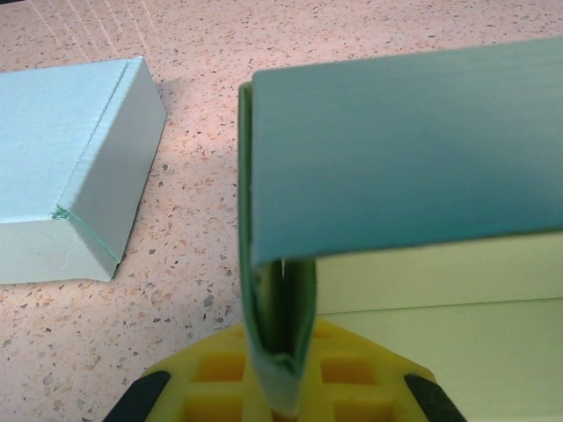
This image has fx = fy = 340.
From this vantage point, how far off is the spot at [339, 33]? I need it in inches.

9.6

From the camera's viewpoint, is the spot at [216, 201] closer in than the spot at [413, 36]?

yes

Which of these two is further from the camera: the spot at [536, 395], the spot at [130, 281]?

spot at [130, 281]

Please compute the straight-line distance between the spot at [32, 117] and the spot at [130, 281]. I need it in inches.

3.5

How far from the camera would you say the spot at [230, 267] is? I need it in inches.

5.9

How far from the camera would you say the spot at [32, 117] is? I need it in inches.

6.2

